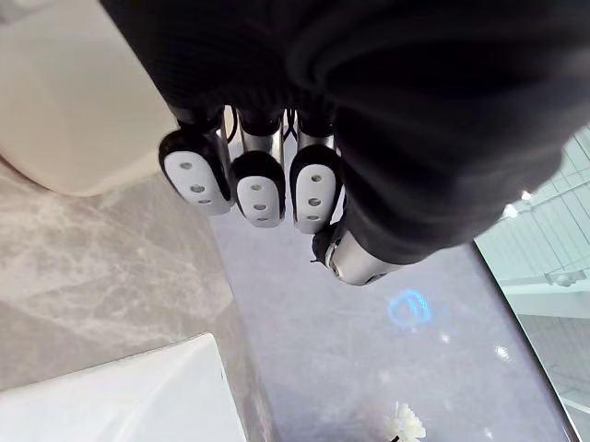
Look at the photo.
[request] I'd like the distance from the camera to the mug at x=74, y=101. No need to be exact.
[reply] Roughly 14 centimetres
[request] I'd like the distance from the camera to the spot at pixel x=347, y=269. No need to be exact.
[reply] Roughly 11 centimetres
[request] I'd like the distance from the camera to the spot at pixel x=545, y=298. No need to be exact.
[reply] Roughly 28 centimetres
